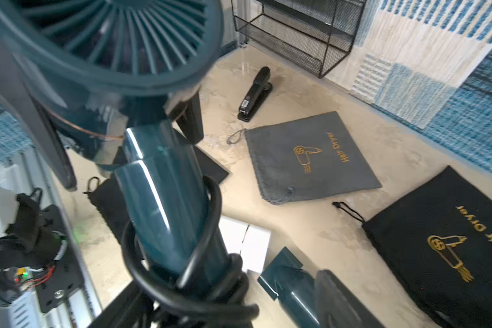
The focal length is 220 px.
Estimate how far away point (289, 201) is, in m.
0.455
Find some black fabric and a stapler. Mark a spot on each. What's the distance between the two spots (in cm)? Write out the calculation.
Black fabric: at (445, 220), depth ≈ 41.4 cm
Stapler: at (262, 87), depth ≈ 60.0 cm
Offset across the image ≈ 43.8 cm
Depth offset = 60.0 − 41.4 = 18.6 cm
Total distance = √(offset across the image² + depth offset²) = √(43.8² + 18.6²) = 47.6 cm
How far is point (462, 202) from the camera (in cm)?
42.8
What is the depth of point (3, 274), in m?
0.381
